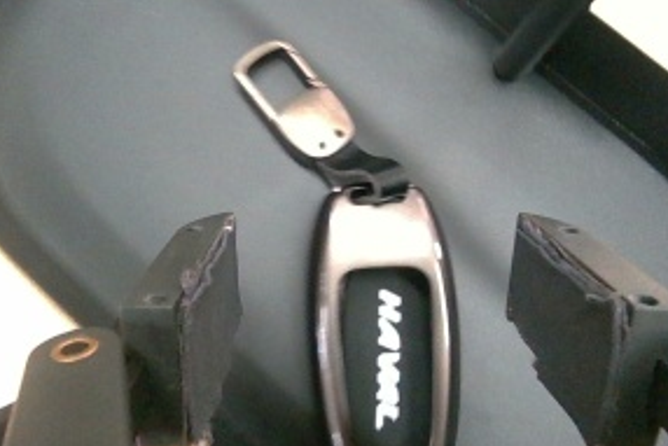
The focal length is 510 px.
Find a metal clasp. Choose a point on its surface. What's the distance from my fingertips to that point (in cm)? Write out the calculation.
Where the fingertips would meet: at (371, 251), depth ≈ 11.2 cm
Metal clasp: at (311, 122), depth ≈ 16.1 cm
Ahead = object depth - fingertip depth = 16.1 - 11.2 = 4.9 cm
Right of the fingertips ≈ -1.5 cm
Down from the fingertips ≈ -3.8 cm
Straight-line distance = √(ahead² + right² + down²) = √(4.9² + (-1.5)² + (-3.8)²) = 6.4 cm
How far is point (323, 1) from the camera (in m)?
0.17
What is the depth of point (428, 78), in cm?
16.7
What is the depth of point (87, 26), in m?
0.17
